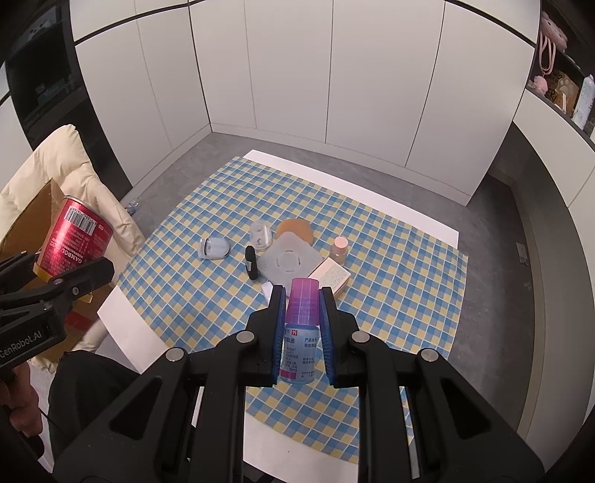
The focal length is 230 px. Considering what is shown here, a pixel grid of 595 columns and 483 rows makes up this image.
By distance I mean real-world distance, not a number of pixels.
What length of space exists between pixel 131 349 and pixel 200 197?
13.44 inches

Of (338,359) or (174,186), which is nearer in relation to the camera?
(338,359)

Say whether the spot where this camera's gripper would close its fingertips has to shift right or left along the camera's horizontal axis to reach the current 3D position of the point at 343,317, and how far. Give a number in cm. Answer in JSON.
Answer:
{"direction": "right", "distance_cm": 1.8}

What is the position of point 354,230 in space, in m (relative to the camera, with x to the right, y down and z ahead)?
(0.103, -0.008, 0.410)

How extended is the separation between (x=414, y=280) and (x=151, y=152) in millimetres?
1447

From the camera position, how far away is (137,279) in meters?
0.35

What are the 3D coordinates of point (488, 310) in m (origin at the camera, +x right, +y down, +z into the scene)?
(0.860, 0.343, 0.725)

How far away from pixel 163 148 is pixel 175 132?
0.455 ft

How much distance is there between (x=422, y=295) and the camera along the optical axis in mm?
330

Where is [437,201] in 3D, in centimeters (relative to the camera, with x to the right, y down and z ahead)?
(77.1, -18.5, 109.3)

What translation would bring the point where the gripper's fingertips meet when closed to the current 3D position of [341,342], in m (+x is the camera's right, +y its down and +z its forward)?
(0.015, 0.004, -0.052)

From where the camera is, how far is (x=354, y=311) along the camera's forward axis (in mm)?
321

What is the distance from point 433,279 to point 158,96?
1497 millimetres

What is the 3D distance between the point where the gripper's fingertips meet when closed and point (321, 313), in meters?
0.03

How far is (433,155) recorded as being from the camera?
967mm

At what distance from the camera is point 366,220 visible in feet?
1.39

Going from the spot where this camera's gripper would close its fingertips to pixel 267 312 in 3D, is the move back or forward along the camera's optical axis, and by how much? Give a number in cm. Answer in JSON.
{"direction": "back", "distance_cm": 3.3}

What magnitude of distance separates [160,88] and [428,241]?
1465 millimetres

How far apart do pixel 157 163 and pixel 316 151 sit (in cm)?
100.1

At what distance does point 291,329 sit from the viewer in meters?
0.10

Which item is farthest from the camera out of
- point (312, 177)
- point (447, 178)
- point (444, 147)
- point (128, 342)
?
point (447, 178)

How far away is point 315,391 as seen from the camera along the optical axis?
25.4 centimetres

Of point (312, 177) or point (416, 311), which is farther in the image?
point (312, 177)

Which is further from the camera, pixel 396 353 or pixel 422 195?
pixel 422 195

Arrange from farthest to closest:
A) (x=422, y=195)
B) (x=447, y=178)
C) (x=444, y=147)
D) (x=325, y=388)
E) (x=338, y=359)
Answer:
(x=422, y=195)
(x=447, y=178)
(x=444, y=147)
(x=325, y=388)
(x=338, y=359)

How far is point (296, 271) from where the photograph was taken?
329 millimetres

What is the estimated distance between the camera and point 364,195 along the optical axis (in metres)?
0.46
